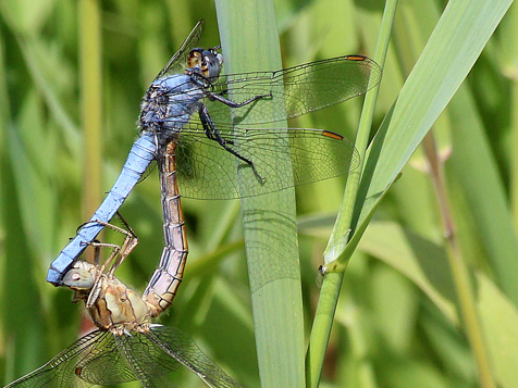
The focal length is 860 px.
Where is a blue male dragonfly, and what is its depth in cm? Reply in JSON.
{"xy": [226, 138], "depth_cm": 12.8}
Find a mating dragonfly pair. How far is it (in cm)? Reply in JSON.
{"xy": [205, 169], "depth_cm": 13.6}
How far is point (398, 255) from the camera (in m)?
0.13
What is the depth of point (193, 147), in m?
0.14
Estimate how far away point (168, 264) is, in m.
0.14
